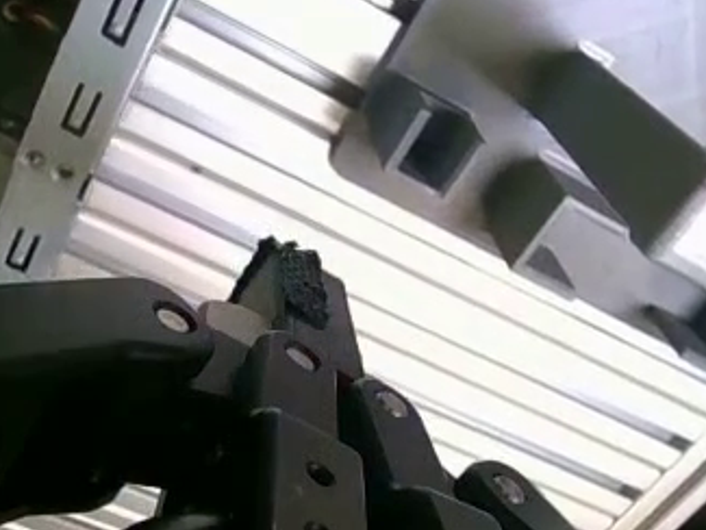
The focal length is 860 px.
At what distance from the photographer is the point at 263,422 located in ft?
0.311

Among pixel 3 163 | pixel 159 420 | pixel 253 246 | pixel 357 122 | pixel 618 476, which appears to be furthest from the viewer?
pixel 618 476

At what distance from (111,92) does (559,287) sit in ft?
0.772

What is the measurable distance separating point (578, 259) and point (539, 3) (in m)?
0.117

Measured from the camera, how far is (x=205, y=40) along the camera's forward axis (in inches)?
13.55

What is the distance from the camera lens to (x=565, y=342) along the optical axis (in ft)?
1.421

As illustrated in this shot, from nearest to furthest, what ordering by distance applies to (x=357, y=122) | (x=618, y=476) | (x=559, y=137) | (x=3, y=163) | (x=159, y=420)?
(x=159, y=420)
(x=3, y=163)
(x=559, y=137)
(x=357, y=122)
(x=618, y=476)

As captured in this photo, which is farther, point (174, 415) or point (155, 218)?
point (155, 218)

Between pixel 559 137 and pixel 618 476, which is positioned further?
pixel 618 476

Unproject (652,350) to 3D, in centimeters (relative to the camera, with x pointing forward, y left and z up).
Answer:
(44.2, -14.8, -4.3)

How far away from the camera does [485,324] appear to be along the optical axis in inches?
16.65

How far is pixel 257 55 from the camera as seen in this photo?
35.0cm

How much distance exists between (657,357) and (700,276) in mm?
208

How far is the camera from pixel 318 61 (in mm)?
353

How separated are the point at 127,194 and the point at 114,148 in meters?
0.021

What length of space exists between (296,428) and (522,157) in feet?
0.975

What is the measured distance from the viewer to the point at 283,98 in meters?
0.359

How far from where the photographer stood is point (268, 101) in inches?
14.12

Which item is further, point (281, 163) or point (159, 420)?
point (281, 163)

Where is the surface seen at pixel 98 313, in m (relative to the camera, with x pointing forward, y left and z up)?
(0.100, 0.030, -0.006)

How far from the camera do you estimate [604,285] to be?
1.346 feet

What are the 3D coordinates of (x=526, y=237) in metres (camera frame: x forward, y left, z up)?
(0.357, -0.069, 0.010)

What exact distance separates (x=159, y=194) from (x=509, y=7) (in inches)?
6.35
